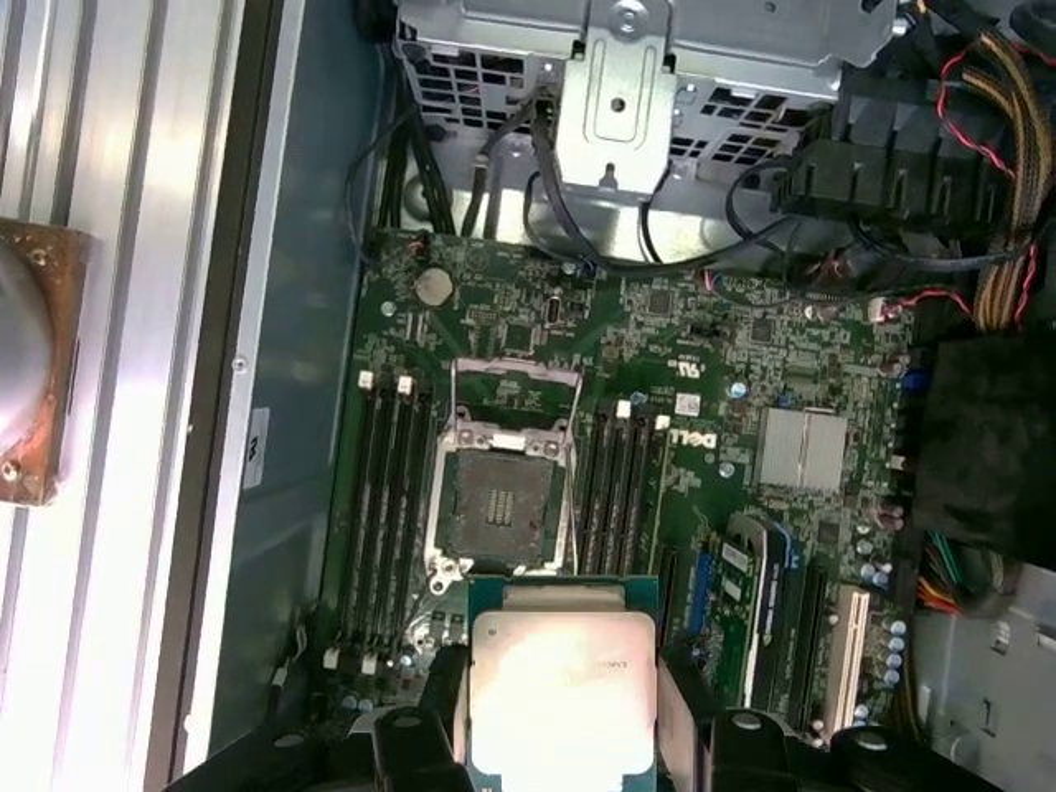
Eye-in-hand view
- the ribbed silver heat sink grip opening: 0.046 m
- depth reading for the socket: 0.356 m
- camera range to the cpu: 0.150 m
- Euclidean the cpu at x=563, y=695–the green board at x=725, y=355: 0.251 m
